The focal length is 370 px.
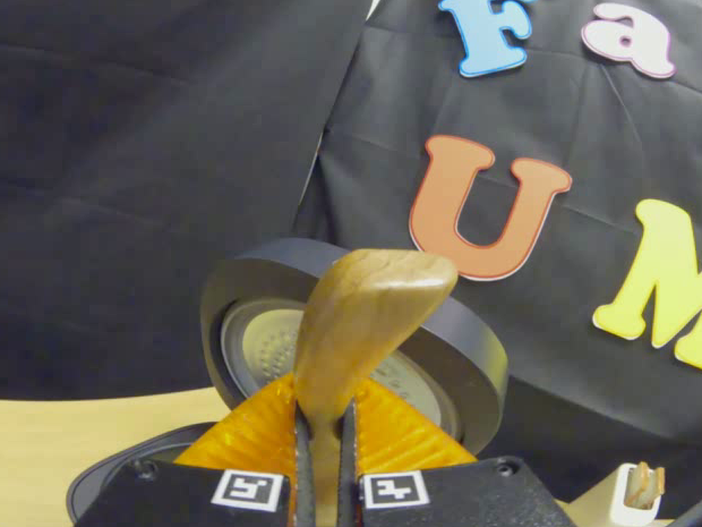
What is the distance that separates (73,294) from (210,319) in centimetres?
78.3

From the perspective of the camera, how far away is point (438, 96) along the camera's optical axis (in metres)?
0.711

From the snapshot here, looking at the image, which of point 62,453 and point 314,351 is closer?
point 314,351

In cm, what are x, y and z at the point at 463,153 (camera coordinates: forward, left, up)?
(69.2, -23.8, 25.1)

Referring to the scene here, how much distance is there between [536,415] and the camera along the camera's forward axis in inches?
23.32

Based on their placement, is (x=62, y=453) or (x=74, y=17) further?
(x=74, y=17)

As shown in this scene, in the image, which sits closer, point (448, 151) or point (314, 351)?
point (314, 351)

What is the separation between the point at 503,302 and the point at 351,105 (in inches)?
24.27

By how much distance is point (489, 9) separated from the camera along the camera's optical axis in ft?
2.027

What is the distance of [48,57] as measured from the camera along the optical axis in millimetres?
470

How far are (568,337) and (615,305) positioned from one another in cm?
11.6

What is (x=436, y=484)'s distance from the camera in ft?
0.229

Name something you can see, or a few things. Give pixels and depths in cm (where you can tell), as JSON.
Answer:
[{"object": "white chopstick holder", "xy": [633, 494]}, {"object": "open lid", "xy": [469, 348], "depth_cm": 14.3}, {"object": "wooden spoon", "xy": [367, 314], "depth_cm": 9.1}]

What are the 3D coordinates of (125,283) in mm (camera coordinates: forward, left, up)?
(787, 566, -71)

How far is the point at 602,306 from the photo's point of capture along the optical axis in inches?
22.27

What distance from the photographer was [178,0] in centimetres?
59.4

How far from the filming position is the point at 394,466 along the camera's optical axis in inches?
3.38

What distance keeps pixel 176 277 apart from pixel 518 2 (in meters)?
1.163
